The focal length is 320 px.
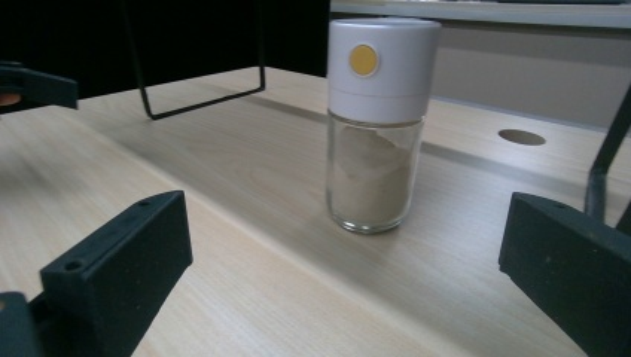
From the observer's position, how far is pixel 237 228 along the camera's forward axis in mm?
253

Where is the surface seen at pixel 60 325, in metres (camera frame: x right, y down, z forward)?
(-0.049, 0.028, 0.062)

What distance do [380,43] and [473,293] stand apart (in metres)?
0.160

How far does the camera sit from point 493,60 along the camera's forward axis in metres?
1.374

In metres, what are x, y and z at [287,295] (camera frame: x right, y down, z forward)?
(-0.016, 0.071, 0.197)

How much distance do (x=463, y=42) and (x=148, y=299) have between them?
5.324 feet

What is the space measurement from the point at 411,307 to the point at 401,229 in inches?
2.86

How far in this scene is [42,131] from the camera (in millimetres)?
410

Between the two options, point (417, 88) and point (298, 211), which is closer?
point (417, 88)

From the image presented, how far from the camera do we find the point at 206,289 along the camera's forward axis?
0.200 meters

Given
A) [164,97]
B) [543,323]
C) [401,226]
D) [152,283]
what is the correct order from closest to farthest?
[152,283] < [543,323] < [401,226] < [164,97]

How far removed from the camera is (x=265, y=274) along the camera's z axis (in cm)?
21.1

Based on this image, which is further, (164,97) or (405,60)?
(164,97)

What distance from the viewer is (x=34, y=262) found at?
216mm

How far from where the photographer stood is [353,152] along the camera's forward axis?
0.717 feet

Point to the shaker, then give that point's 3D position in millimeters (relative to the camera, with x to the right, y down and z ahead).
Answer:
(378, 127), at (40, -33, 205)

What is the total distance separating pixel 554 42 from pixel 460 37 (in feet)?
1.132

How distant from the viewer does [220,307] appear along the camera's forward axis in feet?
0.619
